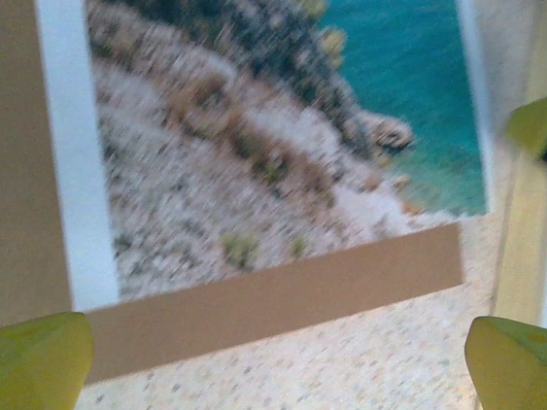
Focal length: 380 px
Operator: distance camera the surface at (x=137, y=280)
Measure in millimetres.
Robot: About 157 millimetres.
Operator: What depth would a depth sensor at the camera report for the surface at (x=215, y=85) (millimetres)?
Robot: About 179 millimetres.
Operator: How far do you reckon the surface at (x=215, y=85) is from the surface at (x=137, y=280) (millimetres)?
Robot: About 95 millimetres.
